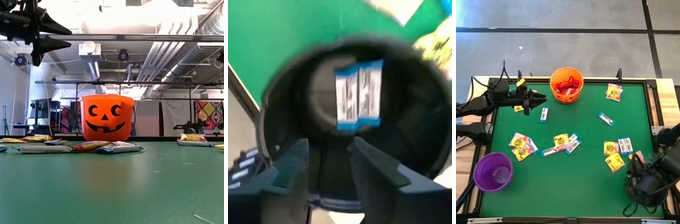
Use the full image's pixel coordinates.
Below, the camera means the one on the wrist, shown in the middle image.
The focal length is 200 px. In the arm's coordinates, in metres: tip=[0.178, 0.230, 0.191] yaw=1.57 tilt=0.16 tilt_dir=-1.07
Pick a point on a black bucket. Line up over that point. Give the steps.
Black bucket: at (403, 118)
Spot straight below the gripper: (339, 69)
Offset right in the picture: about 0.088 m
Offset up in the picture: about -0.058 m
Picture right, in the arm's axes = (cos(yaw), sin(yaw)) = (cos(1.57), sin(1.57)) = (0.001, 1.000)
Picture up, in the arm's axes = (-sin(yaw), cos(yaw)) = (-1.000, 0.001)
Move = offset right * picture right + offset up * picture up = 0.088 * (0.001, 1.000) + (-0.058) * (-1.000, 0.001) = (0.058, 0.088) m
Goal = tip + move = (0.178, 0.230) + (0.058, 0.088) = (0.236, 0.318) m
Length of the move = sqrt(0.058^2 + 0.088^2) = 0.105 m
Lined up before moving (within 0.02 m)? 0.105 >= 0.02, so no
